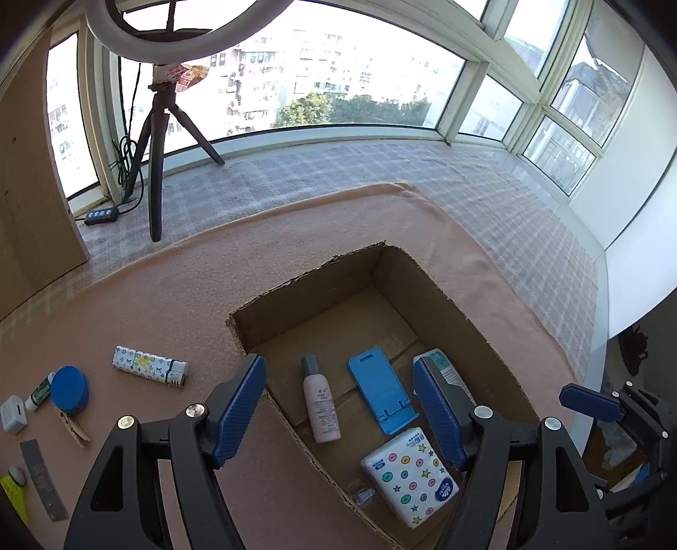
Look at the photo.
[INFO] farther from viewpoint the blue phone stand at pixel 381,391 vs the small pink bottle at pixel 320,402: blue phone stand
